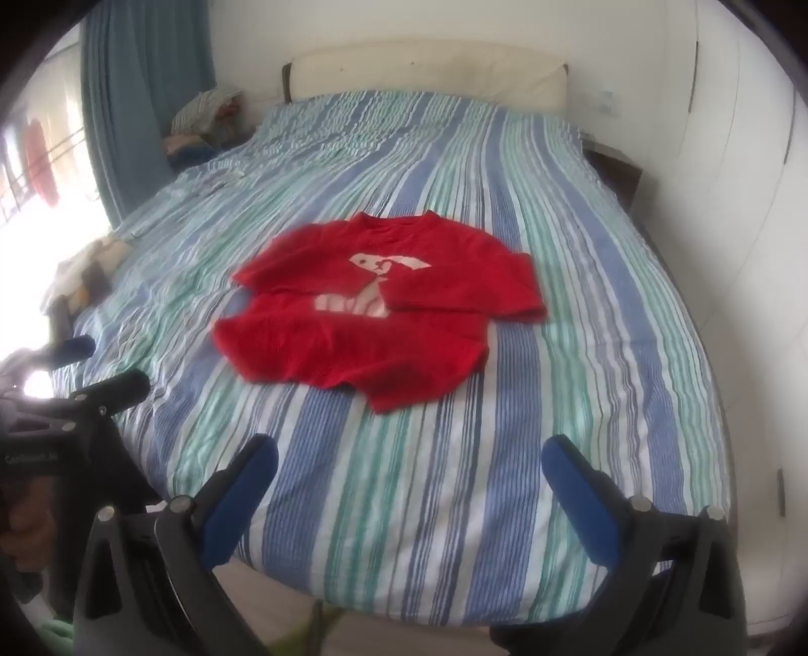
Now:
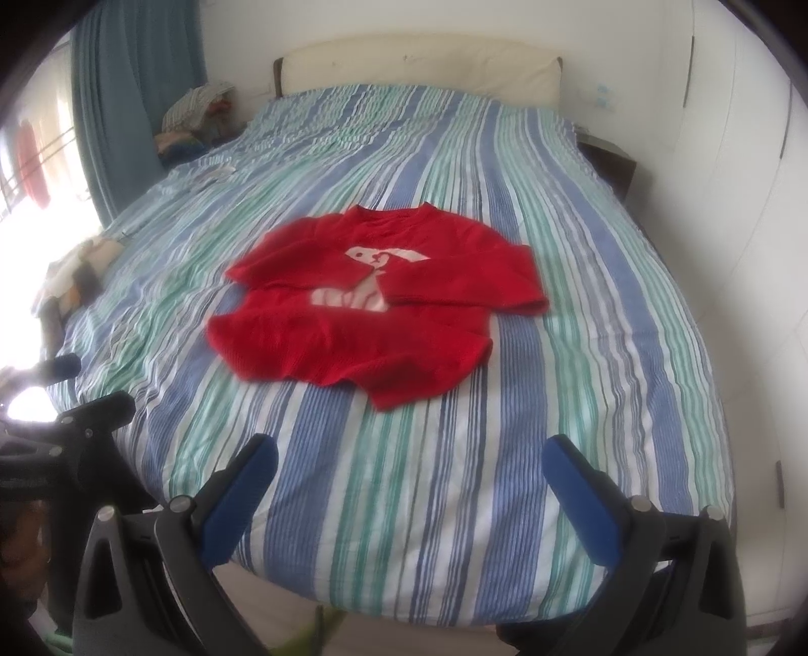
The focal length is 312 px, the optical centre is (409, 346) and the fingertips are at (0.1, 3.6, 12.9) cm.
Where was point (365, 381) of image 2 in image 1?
[365, 384]
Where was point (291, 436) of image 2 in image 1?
[292, 436]
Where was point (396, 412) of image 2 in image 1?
[394, 414]
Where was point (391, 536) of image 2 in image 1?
[385, 534]
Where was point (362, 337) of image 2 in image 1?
[363, 341]
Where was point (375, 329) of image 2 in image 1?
[376, 334]
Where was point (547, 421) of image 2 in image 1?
[541, 427]
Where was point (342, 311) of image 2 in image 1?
[344, 316]
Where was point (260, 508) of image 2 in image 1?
[260, 505]
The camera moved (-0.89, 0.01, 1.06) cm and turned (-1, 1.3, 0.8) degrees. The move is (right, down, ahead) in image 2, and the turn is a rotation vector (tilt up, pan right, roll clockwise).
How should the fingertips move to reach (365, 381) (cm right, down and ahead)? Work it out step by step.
Same point in image 1: (365, 384)
Lens distortion: small
With the camera's turn undone = (365, 384) rotated by (1, -1.3, -0.8) degrees = (358, 379)
Disparity in x = 358 − 365 = -7 px, too small to triangulate
Depth ≈ 30.3 cm
Right of the camera = (x − centre x) × depth ÷ focal length = (365 − 409) × 30.3 ÷ 312 = -4.3 cm
Down from the camera = (y − centre y) × depth ÷ focal length = (381 − 346) × 30.3 ÷ 312 = 3.4 cm
From the fingertips = (right, down, depth) − fingertips = (-4.3, 3.4, 30.3) − (0.1, 3.6, 12.9) = (-4.4, -0.2, 17.4) cm
Between the fingers? no
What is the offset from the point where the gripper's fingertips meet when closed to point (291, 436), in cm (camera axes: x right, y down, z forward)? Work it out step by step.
Same point in image 1: (292, 436)
Lens distortion: small
With the camera's turn undone = (292, 436) rotated by (1, -1.3, -0.8) degrees = (286, 433)
Disparity in x = 286 − 291 = -5 px, too small to triangulate
Depth ≈ 28.6 cm
Right of the camera ≈ -11.7 cm
Down from the camera ≈ 9.0 cm
From the fingertips = (right, down, depth) − fingertips = (-11.7, 9.0, 28.6) − (0.1, 3.6, 12.9) = (-11.8, 5.4, 15.7) cm
Between the fingers? no
